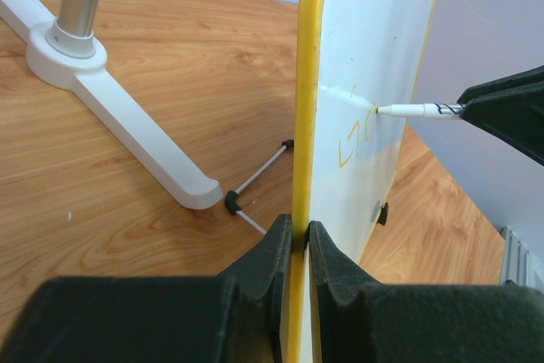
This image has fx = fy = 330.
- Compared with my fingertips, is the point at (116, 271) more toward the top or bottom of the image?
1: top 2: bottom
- 2: bottom
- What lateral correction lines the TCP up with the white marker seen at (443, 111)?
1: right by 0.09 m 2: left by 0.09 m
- 1: right by 0.09 m
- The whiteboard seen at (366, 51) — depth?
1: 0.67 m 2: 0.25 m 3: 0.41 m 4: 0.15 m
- 4: 0.15 m
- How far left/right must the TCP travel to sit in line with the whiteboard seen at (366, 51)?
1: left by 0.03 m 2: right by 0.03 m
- 2: right by 0.03 m
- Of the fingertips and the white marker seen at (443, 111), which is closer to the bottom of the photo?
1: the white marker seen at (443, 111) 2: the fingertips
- 2: the fingertips
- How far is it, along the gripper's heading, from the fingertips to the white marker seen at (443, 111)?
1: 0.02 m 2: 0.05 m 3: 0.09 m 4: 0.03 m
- 3: 0.09 m
